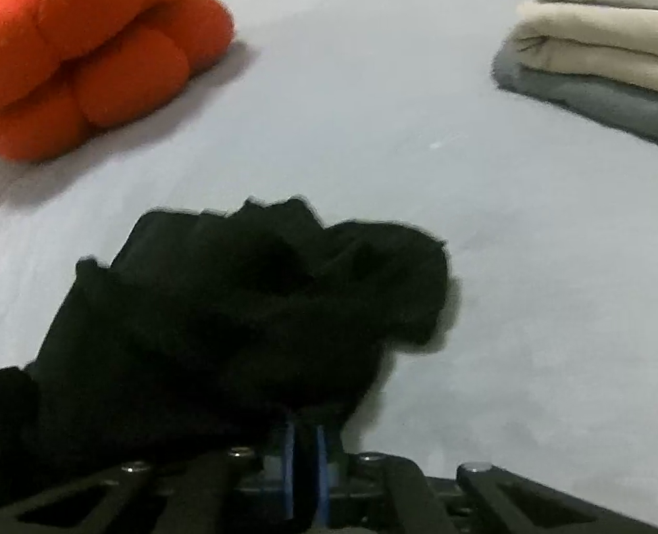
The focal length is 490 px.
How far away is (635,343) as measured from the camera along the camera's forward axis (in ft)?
0.577

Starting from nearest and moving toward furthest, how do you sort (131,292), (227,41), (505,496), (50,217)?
(505,496) < (131,292) < (50,217) < (227,41)

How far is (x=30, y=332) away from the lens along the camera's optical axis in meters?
0.274

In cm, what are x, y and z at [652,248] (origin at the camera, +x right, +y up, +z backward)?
(16.4, 1.3, -21.0)

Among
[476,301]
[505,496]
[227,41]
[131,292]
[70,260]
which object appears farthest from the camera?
[227,41]

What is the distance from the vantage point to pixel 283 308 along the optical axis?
163 millimetres

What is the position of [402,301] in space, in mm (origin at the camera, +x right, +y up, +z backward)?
(30, -14, -199)

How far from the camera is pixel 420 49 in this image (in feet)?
1.436

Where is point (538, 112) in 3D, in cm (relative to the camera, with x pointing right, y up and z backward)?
(14.9, 11.2, -31.6)

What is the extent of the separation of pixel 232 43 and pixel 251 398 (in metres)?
0.579

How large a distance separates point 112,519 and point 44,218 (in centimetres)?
39.5

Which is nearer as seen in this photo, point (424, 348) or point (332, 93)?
point (424, 348)

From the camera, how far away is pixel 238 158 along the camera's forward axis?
0.358 m

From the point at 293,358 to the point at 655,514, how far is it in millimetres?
141

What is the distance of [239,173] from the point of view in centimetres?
33.9

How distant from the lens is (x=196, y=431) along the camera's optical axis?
0.466 feet

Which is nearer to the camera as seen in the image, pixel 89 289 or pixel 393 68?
pixel 89 289

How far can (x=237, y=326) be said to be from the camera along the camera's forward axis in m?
0.153

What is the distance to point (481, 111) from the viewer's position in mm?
330

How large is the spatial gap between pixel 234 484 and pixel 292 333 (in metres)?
0.076

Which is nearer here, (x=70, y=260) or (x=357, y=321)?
(x=357, y=321)

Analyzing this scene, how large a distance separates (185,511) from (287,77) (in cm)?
44.6

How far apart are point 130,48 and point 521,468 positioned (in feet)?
1.646
